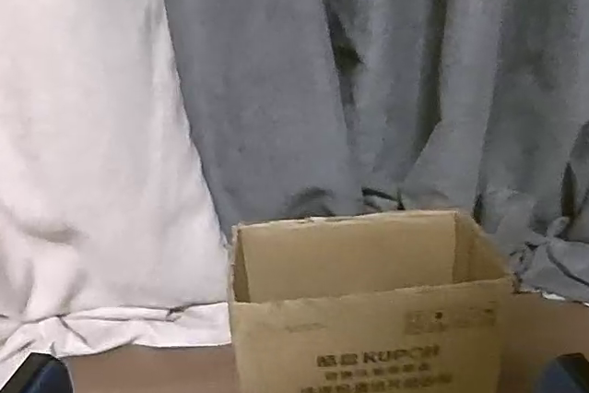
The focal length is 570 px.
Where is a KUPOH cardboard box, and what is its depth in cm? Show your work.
Position in the image: (359, 320)
Endpoints: (232, 330), (501, 309)
Apparent size = √((501 − 232)² + (330 − 309)²) = 270 px
Real size ≈ 21.8 cm
Distance from the camera = focal length × real size / apparent size = 570 × 21.8 / 270 = 46.0 cm
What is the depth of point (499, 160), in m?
0.620
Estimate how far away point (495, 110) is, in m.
0.624
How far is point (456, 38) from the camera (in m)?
0.490
